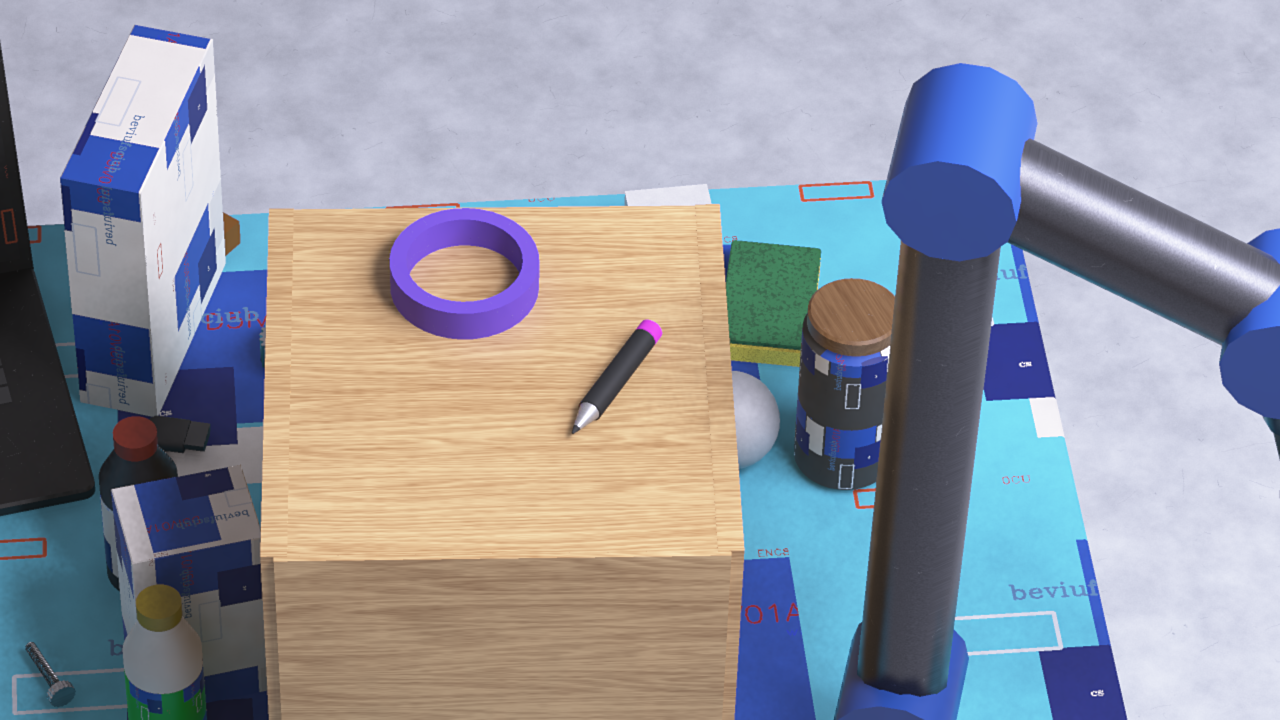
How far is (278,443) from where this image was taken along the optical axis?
9.666 ft

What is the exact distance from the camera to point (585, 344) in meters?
3.014

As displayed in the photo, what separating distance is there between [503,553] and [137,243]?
1.621 ft

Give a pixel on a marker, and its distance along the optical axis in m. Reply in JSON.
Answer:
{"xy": [617, 373], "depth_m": 2.975}

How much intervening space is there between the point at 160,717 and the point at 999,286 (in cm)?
76.7

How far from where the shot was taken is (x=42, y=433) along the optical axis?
10.987 ft

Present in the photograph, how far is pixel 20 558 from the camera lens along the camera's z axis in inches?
129.19

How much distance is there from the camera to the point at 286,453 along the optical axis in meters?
2.940

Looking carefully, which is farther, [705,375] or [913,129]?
[705,375]

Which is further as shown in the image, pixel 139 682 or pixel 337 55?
pixel 337 55

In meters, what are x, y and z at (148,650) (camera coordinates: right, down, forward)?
(-0.323, 0.191, 3.061)

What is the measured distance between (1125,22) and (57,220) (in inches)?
42.17

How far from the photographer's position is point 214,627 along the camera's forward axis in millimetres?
3140

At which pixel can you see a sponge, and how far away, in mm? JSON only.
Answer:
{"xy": [769, 300], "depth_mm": 3442}

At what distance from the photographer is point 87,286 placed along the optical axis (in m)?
3.296

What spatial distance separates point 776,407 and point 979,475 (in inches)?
6.20

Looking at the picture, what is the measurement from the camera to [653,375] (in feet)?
9.829

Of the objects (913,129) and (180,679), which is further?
(180,679)

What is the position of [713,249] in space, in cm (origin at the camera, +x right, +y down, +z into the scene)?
(4.9, -7.3, 307.6)
